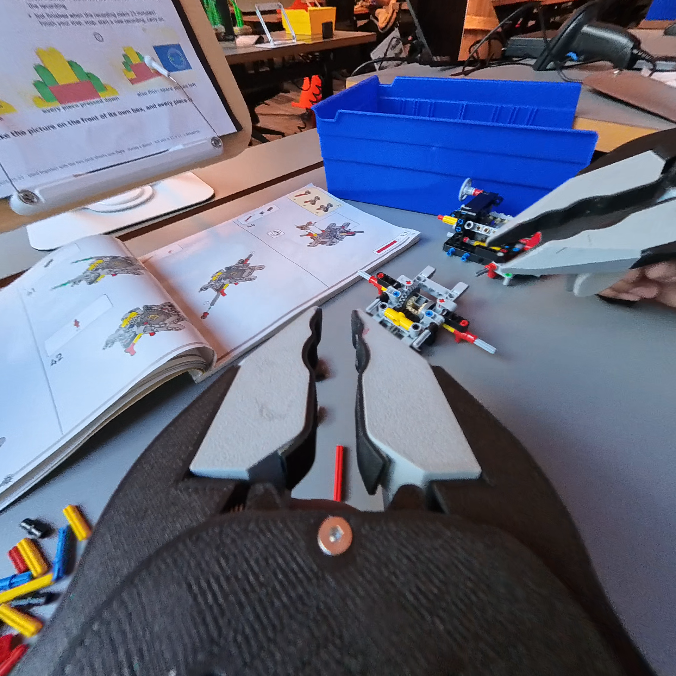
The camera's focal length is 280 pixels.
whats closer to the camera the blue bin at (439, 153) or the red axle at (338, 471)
red axle
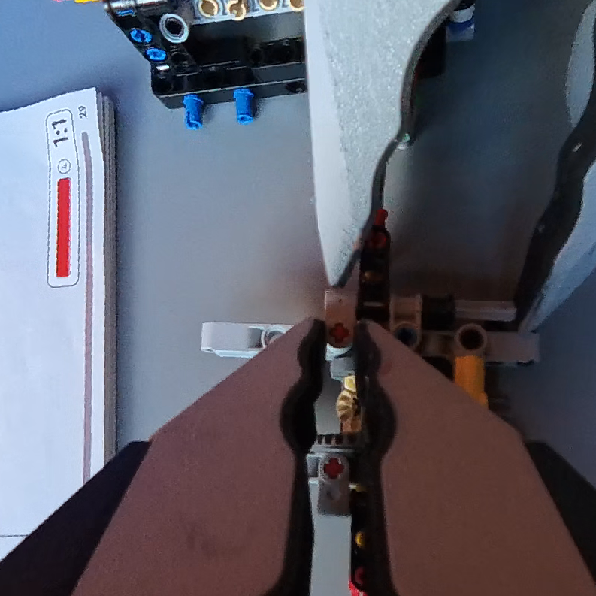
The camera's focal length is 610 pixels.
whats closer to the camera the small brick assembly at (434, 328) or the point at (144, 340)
small brick assembly at (434, 328)
